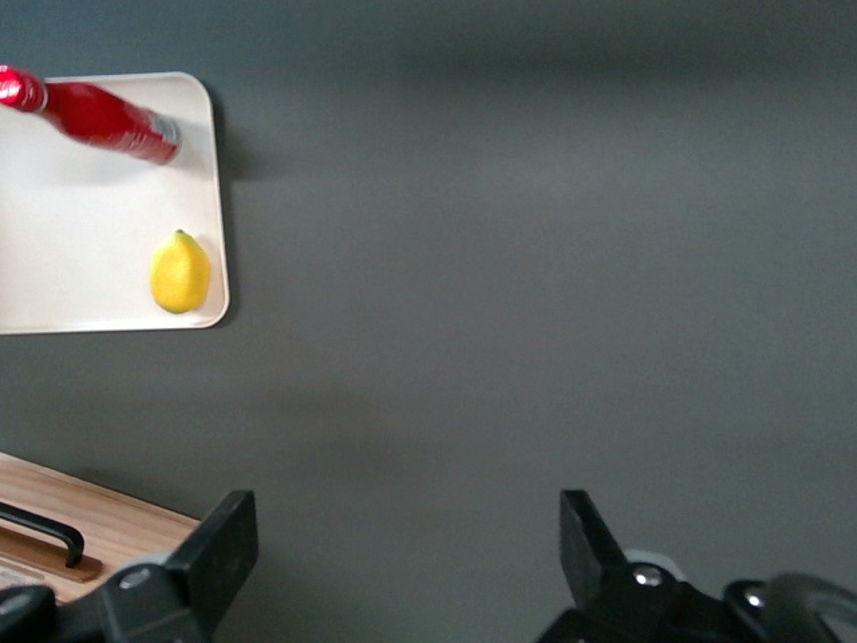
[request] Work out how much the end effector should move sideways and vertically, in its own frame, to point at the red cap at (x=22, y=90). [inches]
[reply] 11.3 in to the left / 7.5 in up.
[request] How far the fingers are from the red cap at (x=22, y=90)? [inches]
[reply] 16.5 in.
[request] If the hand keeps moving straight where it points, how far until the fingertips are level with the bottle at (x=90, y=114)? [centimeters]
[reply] 28.8 cm.
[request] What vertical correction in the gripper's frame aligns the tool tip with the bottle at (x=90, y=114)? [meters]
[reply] 0.188 m up.
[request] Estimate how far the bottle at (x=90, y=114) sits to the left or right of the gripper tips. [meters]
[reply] 0.274 m to the left.
